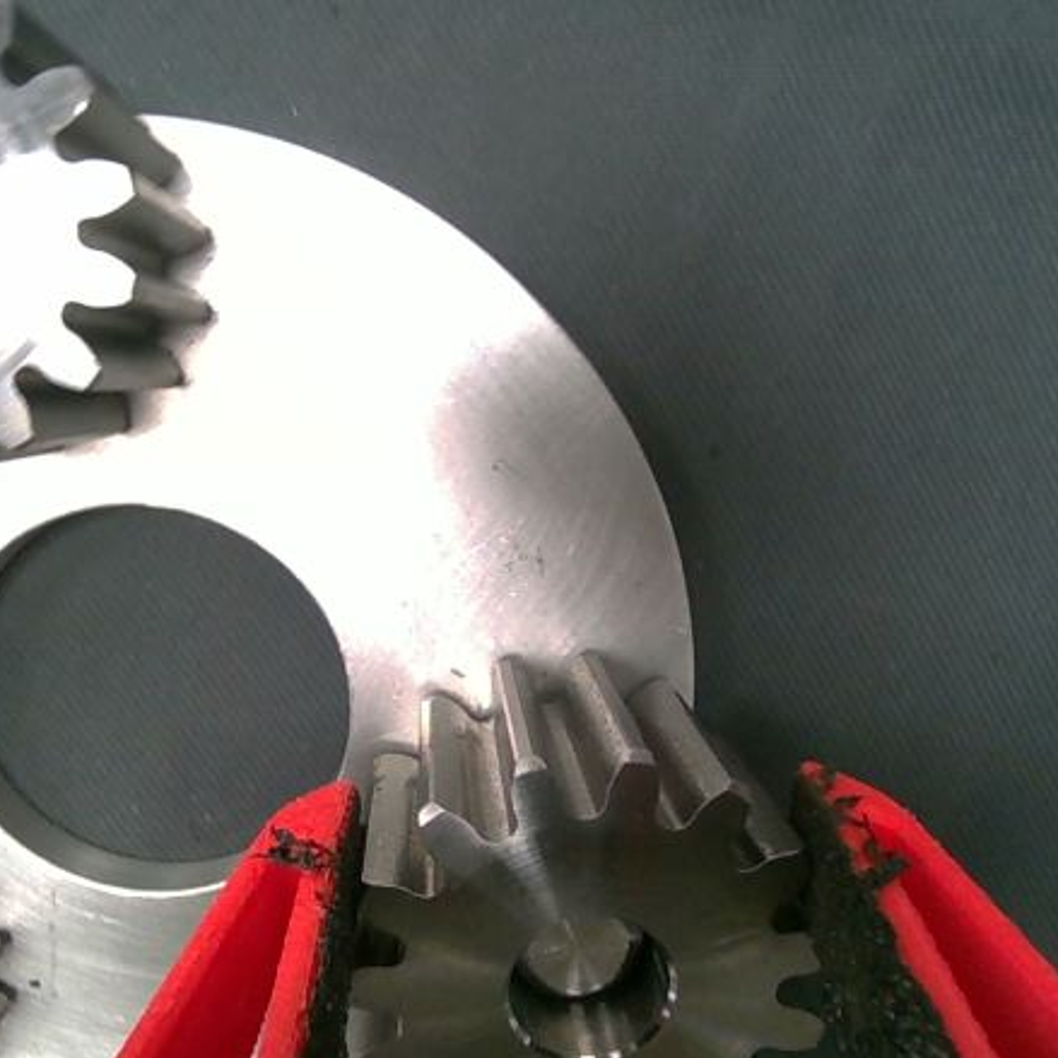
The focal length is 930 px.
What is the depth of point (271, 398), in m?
0.109
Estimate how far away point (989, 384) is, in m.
0.122
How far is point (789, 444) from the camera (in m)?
0.122
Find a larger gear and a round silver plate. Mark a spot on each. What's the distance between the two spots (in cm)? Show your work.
Larger gear: pixel (577, 878), depth: about 8.4 cm
Round silver plate: pixel (389, 420), depth: about 11.0 cm
Difference in the image plane: about 5.0 cm
Depth difference = 11.0 - 8.4 = 2.6 cm
Straight-line distance = sqrt(difference in the image plane^2 + depth difference^2) = sqrt(5.0^2 + 2.6^2) = 5.6 cm
